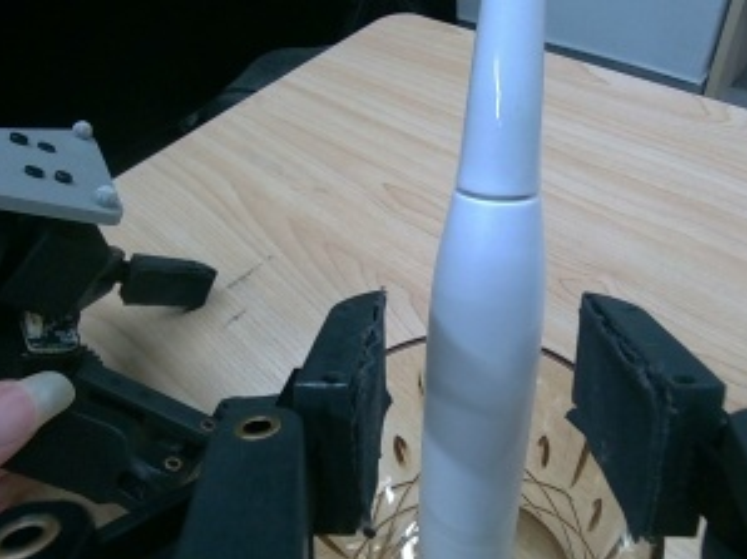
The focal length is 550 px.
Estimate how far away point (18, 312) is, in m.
0.165
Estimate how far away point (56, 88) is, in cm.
109.6
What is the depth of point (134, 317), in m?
0.283
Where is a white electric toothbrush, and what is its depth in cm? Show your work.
Position in the image: (485, 309)
Edges: (433, 297), (543, 305)
Apparent size = sqrt((543 - 433)^2 + (305 - 297)^2) = 110 px
Actual size ≈ 1.8 cm
Depth = focal length * actual size / apparent size = 550 * 1.8 / 110 = 9.0 cm
